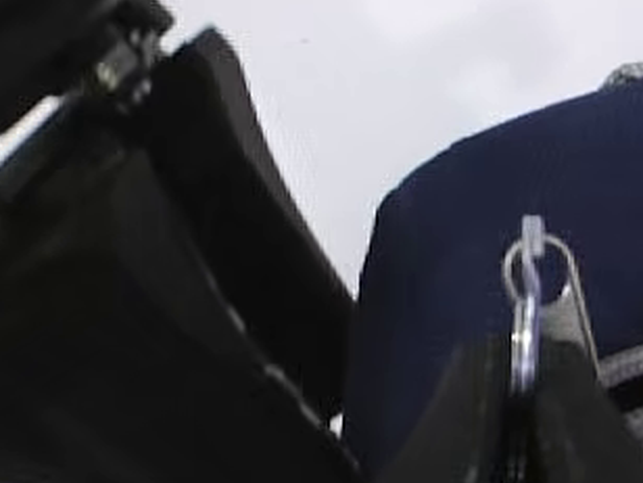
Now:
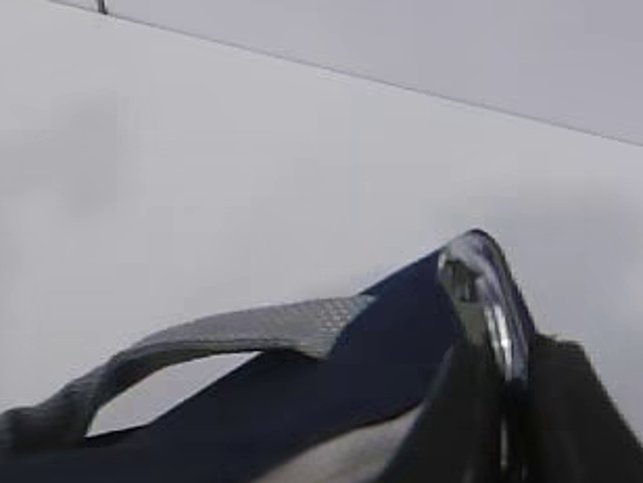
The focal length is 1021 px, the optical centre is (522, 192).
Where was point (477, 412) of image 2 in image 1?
on the gripper
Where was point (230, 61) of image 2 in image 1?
out of view
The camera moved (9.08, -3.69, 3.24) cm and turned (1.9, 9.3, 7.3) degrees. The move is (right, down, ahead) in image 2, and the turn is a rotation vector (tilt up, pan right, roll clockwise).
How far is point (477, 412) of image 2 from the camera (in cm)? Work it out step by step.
Match in image 1: it moves with the camera, so can't triangulate
Depth ≈ 9.8 cm
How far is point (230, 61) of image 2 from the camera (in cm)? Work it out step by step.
Match in image 1: out of view, so can't triangulate
Depth ≈ 61.5 cm
